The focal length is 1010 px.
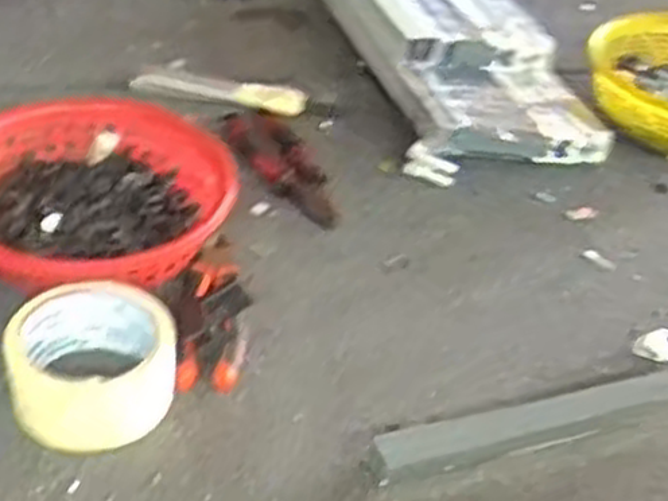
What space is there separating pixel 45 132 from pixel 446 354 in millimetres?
349

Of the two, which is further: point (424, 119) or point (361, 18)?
point (361, 18)

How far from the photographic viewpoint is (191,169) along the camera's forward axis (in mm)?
762

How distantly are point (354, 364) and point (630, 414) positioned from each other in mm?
175

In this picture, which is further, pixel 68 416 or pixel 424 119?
pixel 424 119

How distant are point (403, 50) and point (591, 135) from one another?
0.183m

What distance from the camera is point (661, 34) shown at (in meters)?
0.996

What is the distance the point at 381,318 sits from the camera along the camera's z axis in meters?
0.708

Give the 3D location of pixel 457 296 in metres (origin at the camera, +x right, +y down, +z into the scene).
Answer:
(0.088, 0.034, 0.740)

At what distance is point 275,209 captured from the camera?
790mm

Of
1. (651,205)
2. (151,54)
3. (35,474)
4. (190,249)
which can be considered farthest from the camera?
(151,54)

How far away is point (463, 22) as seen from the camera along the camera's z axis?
983mm

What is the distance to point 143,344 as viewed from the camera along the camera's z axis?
63.7 cm

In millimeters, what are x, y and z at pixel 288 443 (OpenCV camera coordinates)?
(-28, 118, 610)

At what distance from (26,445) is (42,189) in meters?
0.214

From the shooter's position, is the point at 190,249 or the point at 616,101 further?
the point at 616,101

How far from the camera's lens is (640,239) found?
0.824 metres

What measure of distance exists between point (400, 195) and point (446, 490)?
0.307 m

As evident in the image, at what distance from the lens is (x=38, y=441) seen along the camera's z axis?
580 mm

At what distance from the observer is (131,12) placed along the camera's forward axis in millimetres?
1094

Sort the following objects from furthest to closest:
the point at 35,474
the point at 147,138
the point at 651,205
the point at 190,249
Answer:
the point at 651,205 → the point at 147,138 → the point at 190,249 → the point at 35,474

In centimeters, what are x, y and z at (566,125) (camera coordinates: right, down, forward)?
(19.8, -10.6, 88.7)

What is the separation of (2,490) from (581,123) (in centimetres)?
57.9
